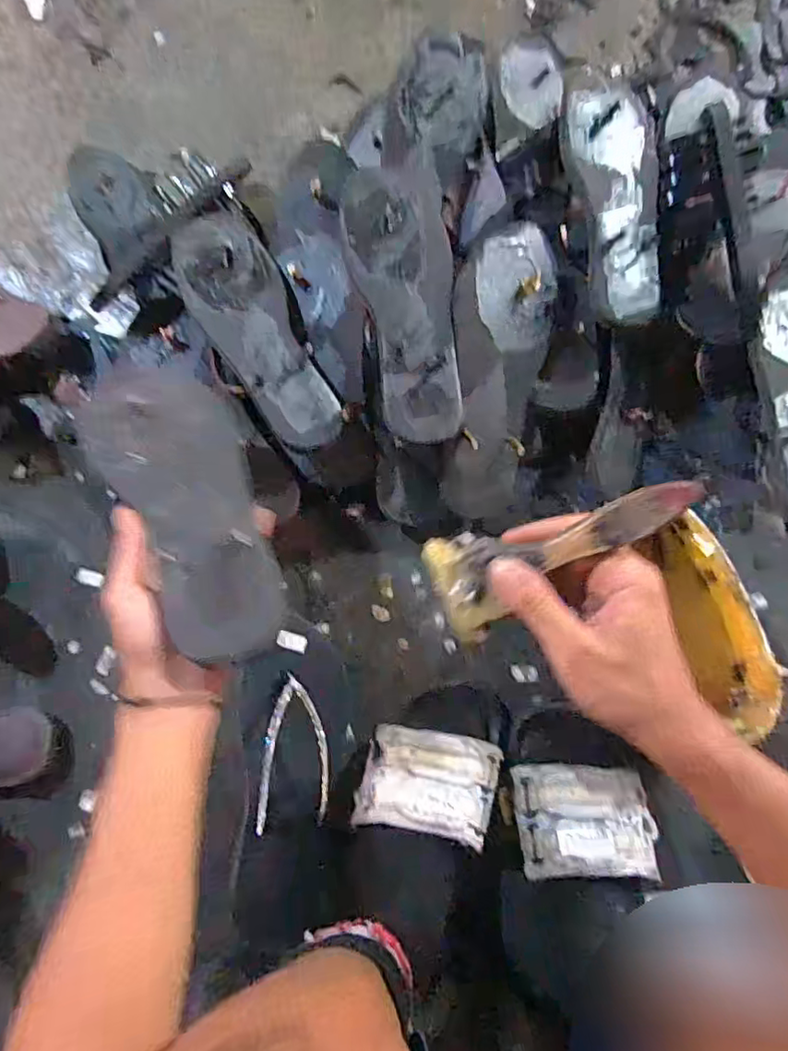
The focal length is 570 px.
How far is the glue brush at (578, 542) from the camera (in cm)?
31.4
